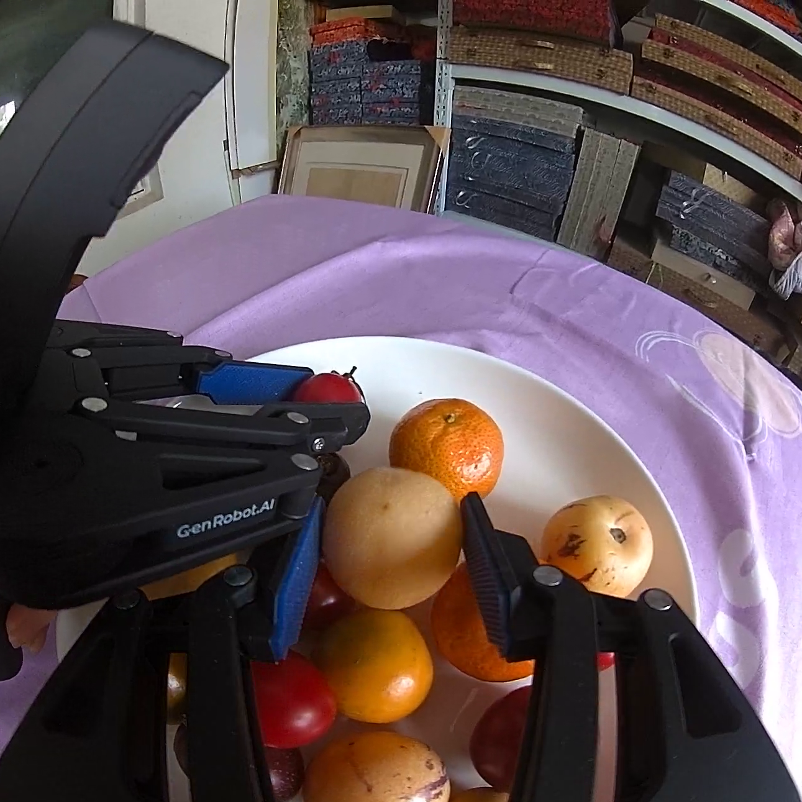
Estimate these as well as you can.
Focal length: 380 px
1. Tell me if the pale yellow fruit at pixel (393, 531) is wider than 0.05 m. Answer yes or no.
no
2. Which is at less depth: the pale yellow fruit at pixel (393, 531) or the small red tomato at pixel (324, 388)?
the pale yellow fruit
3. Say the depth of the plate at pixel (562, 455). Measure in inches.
6 in
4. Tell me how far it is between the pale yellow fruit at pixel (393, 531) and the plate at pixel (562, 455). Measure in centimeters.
10 cm
